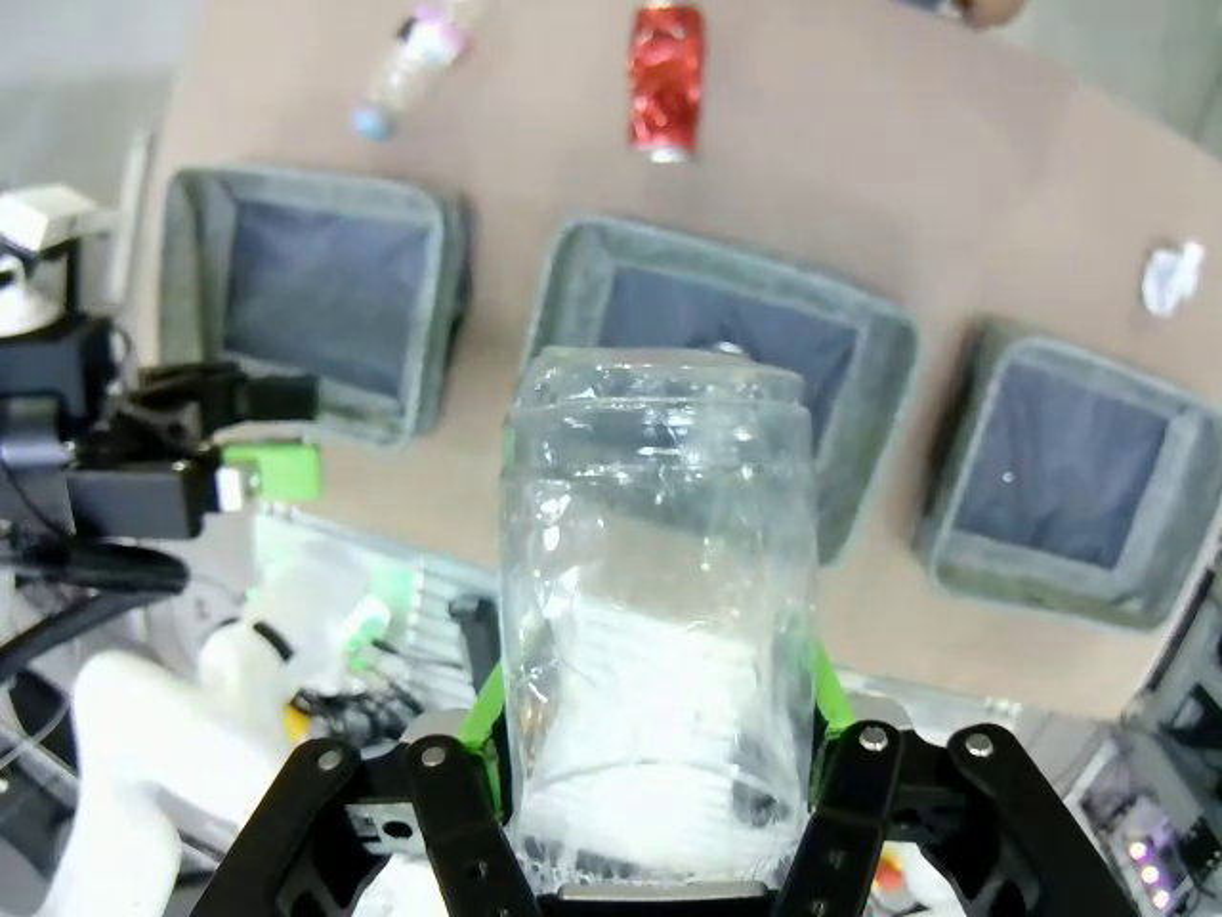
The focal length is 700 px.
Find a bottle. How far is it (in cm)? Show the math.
Location: (657, 612)
Edge pixels: (501, 618), (812, 623)
Apparent span = sqrt((812 - 501)^2 + (623 - 618)^2) = 311 px
Actual span: about 5.3 cm
Distance = focal length * actual span / apparent span = 700 * 5.3 / 311 = 11.9 cm
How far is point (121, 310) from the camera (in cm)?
159.2
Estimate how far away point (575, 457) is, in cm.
11.7
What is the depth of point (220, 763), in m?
0.532
